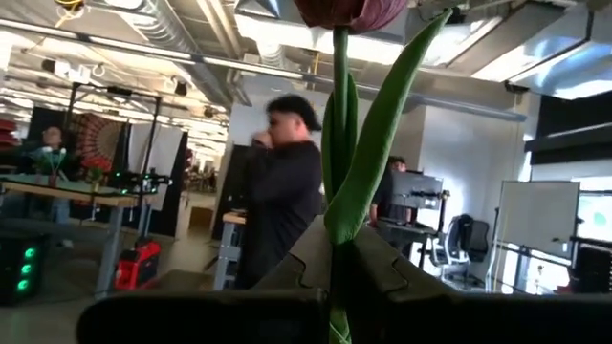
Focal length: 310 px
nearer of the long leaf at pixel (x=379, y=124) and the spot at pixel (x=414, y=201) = long leaf at pixel (x=379, y=124)
